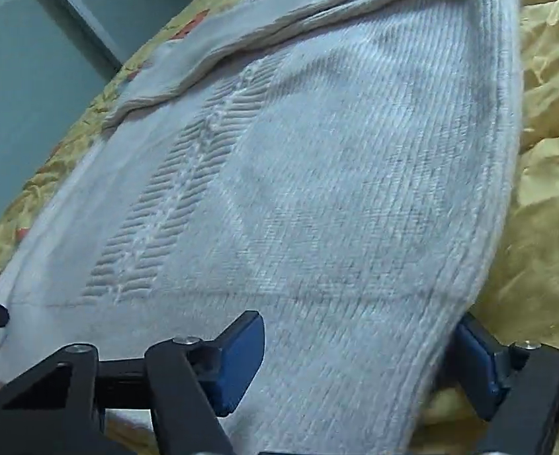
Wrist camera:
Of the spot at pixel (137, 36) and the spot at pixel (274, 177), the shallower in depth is the spot at pixel (274, 177).
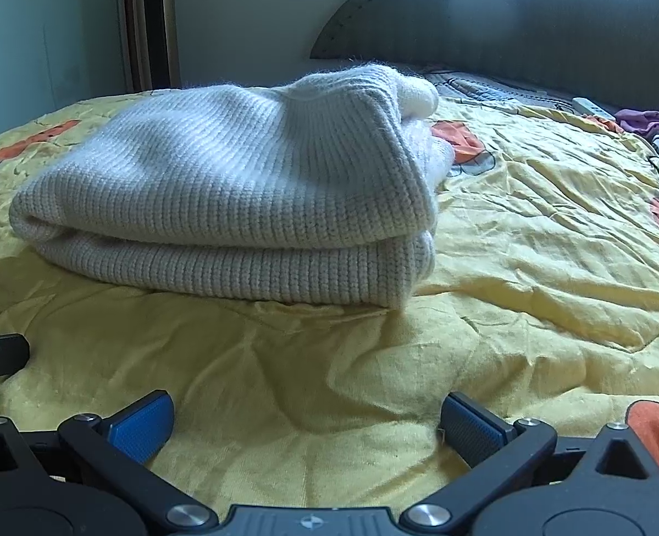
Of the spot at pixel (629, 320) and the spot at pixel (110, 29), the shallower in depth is the spot at pixel (629, 320).
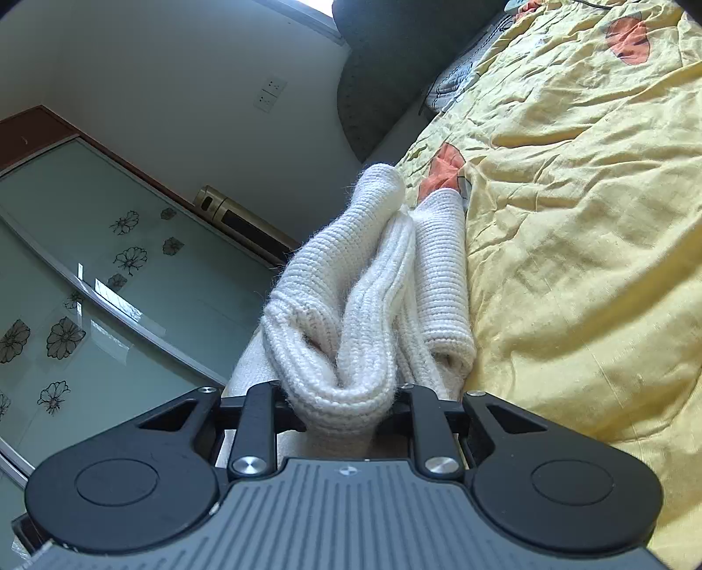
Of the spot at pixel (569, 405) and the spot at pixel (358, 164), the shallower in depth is the spot at pixel (569, 405).
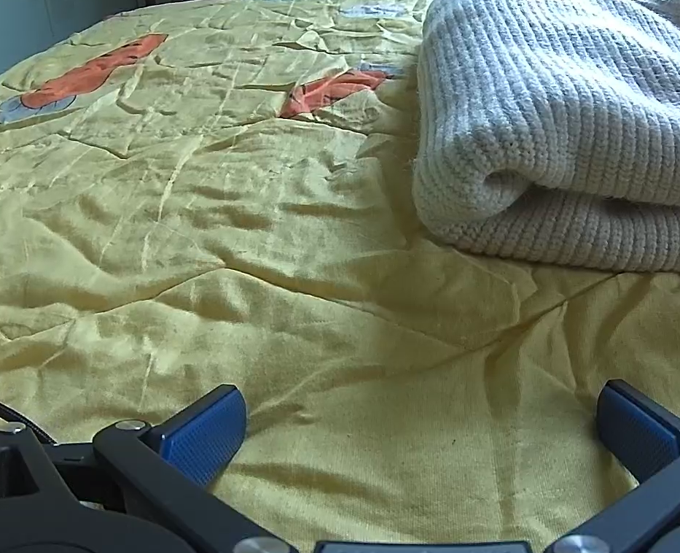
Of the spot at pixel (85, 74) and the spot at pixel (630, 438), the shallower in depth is the spot at pixel (630, 438).
